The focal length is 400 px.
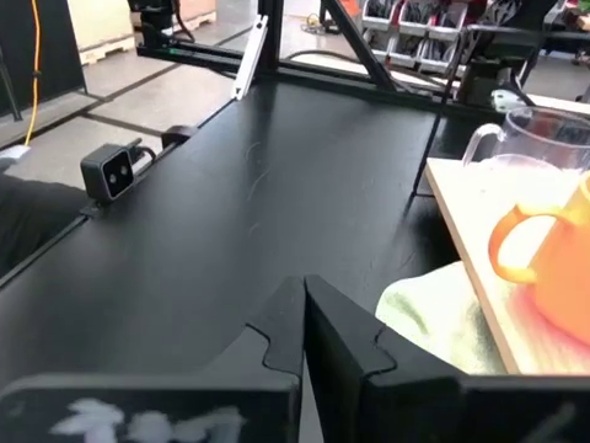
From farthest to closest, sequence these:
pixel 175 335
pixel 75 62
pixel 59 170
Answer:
pixel 75 62, pixel 59 170, pixel 175 335

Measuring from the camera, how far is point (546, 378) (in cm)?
3.7

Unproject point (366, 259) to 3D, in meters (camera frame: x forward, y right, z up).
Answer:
(0.387, 0.067, -0.036)

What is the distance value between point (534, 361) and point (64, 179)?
2241mm

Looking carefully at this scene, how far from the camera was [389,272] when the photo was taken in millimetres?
374

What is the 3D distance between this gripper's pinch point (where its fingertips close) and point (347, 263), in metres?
0.272

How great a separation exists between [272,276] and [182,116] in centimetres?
265.3

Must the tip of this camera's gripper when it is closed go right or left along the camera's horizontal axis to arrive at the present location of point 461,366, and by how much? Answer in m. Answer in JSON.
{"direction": "right", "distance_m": 0.106}

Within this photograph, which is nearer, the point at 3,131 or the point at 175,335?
the point at 175,335

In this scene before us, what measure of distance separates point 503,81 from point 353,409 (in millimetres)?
727

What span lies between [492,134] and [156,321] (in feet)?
1.079

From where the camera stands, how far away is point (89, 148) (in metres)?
2.288

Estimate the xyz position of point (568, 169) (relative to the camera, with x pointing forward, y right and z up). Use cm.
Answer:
(33.5, 21.8, 4.2)

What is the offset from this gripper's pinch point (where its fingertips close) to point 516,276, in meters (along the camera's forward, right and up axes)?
(0.166, 0.145, -0.017)

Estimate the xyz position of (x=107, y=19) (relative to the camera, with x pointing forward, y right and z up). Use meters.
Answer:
(3.299, -1.616, 1.742)

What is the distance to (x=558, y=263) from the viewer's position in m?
0.258

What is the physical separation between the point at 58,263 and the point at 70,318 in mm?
65

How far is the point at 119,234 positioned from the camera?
37.3 cm

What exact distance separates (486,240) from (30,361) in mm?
366

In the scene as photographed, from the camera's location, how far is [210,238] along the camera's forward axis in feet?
1.260

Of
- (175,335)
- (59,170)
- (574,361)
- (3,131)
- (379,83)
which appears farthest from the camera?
(3,131)

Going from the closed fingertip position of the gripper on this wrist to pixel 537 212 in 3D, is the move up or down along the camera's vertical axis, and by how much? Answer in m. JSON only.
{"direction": "up", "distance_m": 0.025}

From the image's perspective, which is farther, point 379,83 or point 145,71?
point 145,71

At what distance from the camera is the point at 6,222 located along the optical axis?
0.691m

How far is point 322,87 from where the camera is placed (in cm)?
74.1

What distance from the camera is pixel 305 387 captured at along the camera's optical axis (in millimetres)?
269
